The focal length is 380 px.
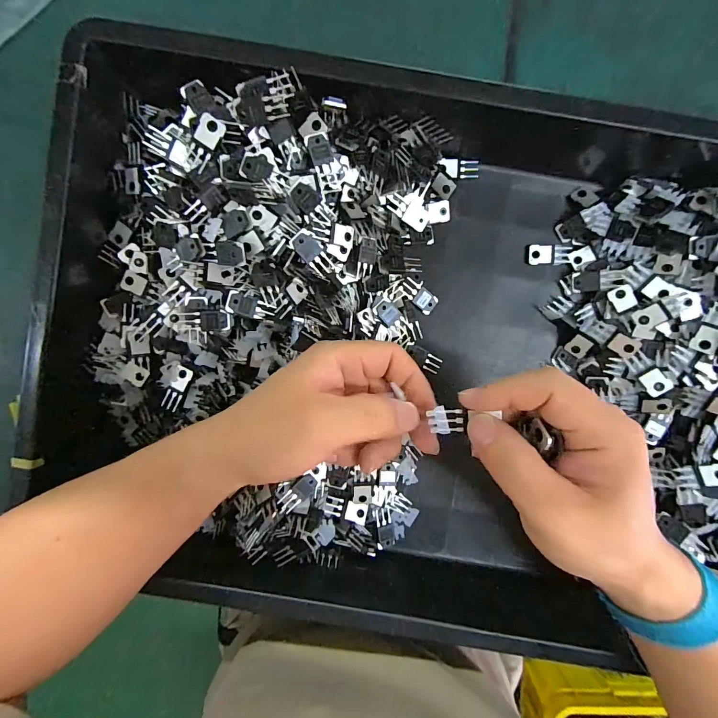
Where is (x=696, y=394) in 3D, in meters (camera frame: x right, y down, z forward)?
(0.244, 0.025, 0.274)

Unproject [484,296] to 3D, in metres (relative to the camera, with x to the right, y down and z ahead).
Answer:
(0.104, -0.052, 0.314)

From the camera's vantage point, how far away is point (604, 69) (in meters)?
0.307

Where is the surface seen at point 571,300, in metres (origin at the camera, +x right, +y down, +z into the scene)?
(0.173, -0.048, 0.309)

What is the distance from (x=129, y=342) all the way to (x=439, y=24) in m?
0.356

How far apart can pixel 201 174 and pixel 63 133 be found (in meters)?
0.088

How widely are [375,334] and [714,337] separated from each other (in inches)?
9.08

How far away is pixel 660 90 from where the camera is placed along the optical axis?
310mm

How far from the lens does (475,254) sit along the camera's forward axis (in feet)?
1.024

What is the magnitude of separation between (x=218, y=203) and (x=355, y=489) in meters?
0.233

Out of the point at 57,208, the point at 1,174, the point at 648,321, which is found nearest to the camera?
the point at 57,208

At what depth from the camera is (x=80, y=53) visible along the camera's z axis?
241 millimetres

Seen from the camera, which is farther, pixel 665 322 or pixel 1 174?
pixel 1 174

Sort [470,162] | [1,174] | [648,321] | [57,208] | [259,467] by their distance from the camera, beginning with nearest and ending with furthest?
[259,467] → [57,208] → [648,321] → [470,162] → [1,174]

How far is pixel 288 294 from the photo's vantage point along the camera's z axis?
0.262 meters

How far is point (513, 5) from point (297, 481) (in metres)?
0.416

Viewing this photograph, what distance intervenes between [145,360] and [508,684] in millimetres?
502

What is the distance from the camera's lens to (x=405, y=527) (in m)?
0.325

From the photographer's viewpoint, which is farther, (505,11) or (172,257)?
(505,11)

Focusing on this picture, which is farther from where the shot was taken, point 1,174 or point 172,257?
point 1,174

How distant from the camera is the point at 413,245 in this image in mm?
308

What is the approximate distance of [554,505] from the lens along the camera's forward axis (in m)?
0.174

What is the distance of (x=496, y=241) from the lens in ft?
1.021
